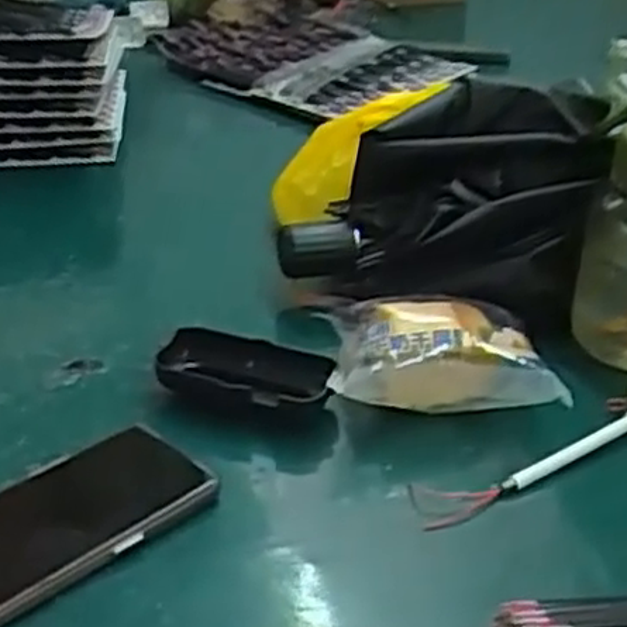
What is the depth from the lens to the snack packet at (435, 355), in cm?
58.5
